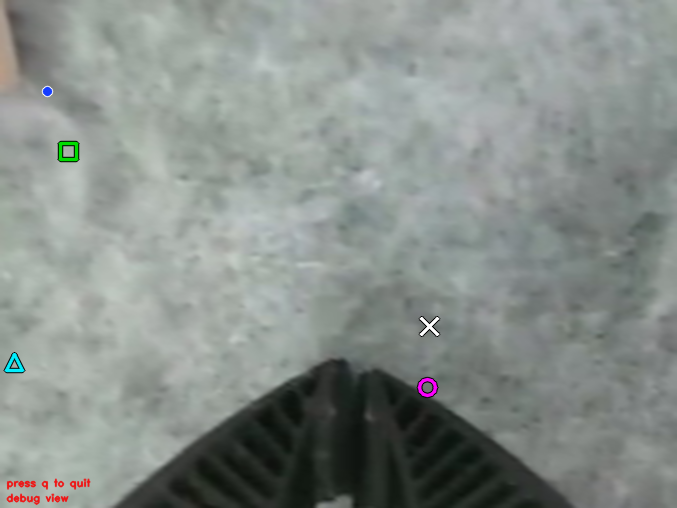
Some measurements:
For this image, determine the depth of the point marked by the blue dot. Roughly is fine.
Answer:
5 inches
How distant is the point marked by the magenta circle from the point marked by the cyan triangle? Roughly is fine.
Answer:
2 inches
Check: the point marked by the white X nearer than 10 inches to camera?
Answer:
Yes
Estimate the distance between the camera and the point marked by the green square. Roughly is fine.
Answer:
5 inches
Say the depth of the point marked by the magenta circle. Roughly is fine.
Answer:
5 inches
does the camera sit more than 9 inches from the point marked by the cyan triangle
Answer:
No
